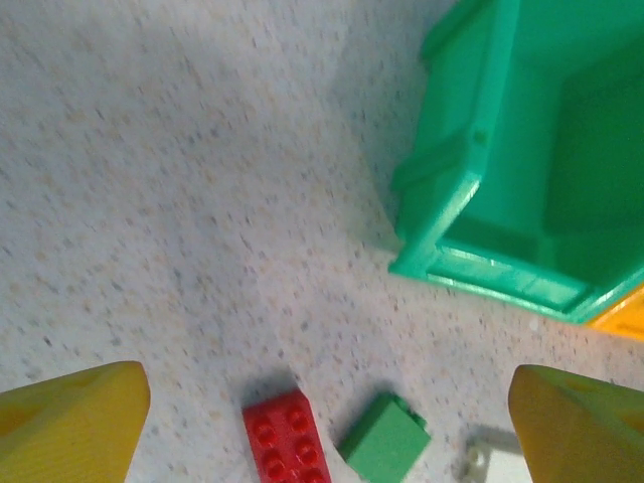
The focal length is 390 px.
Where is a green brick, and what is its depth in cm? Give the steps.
Location: (383, 438)
Opposite edges: (357, 418), (414, 463)
Apparent span = sqrt((414 - 357)^2 + (463 - 418)^2) = 73 px
True span: about 3.6 cm
Depth = focal length * true span / apparent span = 390 * 3.6 / 73 = 19.2 cm
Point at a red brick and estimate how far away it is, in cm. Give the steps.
Location: (285, 438)
Opposite edges: (253, 452), (318, 434)
Apparent span = sqrt((318 - 253)^2 + (452 - 434)^2) = 67 px
True span: about 3.1 cm
Depth = focal length * true span / apparent span = 390 * 3.1 / 67 = 18.0 cm
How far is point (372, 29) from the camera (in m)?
0.240
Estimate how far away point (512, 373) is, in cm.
24.0
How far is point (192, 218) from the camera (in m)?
0.200
